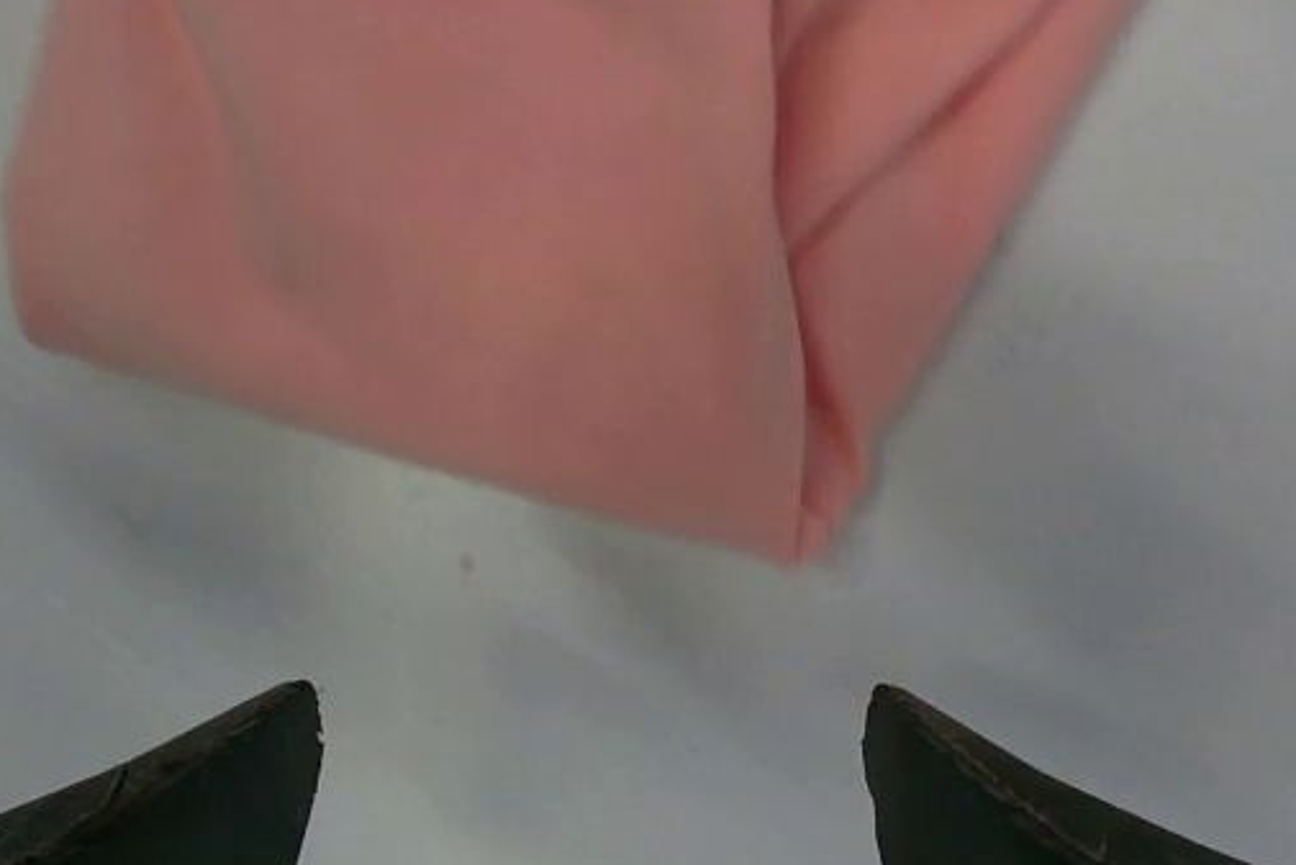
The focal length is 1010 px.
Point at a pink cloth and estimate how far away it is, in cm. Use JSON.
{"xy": [617, 242], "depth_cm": 14.7}
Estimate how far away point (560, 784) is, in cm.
22.6
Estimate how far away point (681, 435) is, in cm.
15.9
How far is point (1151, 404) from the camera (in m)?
0.179
